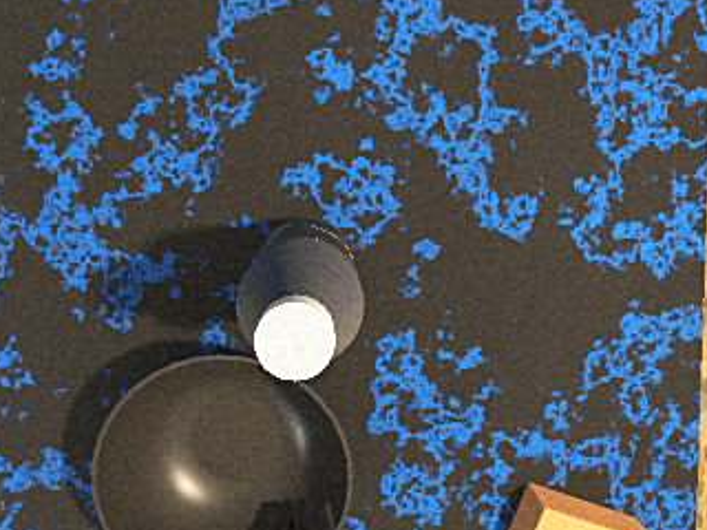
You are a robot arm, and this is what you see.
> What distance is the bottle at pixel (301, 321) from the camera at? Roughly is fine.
23 cm
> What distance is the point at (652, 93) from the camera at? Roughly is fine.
42 cm
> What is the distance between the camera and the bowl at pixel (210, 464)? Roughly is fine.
44 cm
